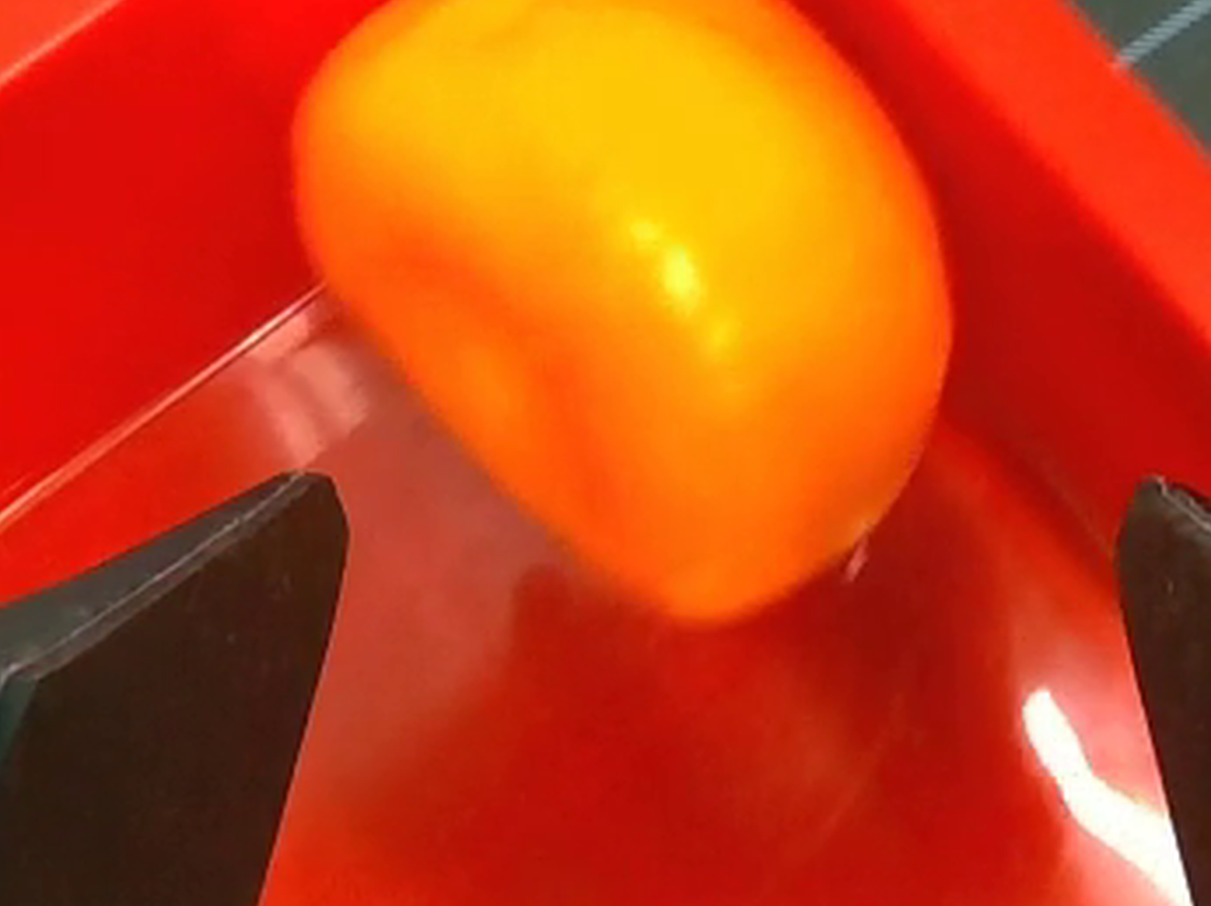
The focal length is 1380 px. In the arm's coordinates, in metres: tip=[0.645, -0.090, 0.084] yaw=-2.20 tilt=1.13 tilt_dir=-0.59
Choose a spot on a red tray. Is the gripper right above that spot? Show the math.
Red tray: at (799, 900)
Going straight down, the gripper lands at: (723, 522)
Error right in the image ≈ 0.006 m
Error up in the image ≈ -0.046 m
Image right, in the arm's axes = (cos(yaw), sin(yaw)) = (cos(-2.20), sin(-2.20)) = (-0.589, -0.808)
Image up, in the arm's axes = (-sin(yaw), cos(yaw)) = (0.808, -0.589)
Move = error right × image right + error up × image up = 0.006 × (-0.589, -0.808) + (-0.046) × (0.808, -0.589) = (-0.041, 0.022) m
New position = tip + move = (0.645, -0.090) + (-0.041, 0.022) = (0.604, -0.068) m
Distance to move = √((-0.041)² + 0.022²) = 0.047 m
Lined up (within 0.02 m)? 0.047 ≥ 0.02, so no
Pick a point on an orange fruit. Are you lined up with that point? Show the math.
Orange fruit: at (621, 215)
Going straight down, the gripper lands at: (723, 522)
Error right in the image ≈ -0.007 m
Error up in the image ≈ 0.027 m
Image right, in the arm's axes = (cos(yaw), sin(yaw)) = (cos(-2.20), sin(-2.20)) = (-0.589, -0.808)
Image up, in the arm's axes = (-sin(yaw), cos(yaw)) = (0.808, -0.589)
Move = error right × image right + error up × image up = -0.007 × (-0.589, -0.808) + 0.027 × (0.808, -0.589) = (0.026, -0.010) m
New position = tip + move = (0.645, -0.090) + (0.026, -0.010) = (0.671, -0.100) m
Distance to move = √(0.026² + (-0.010)²) = 0.028 m
Lined up (within 0.02 m)? 0.028 ≥ 0.02, so no
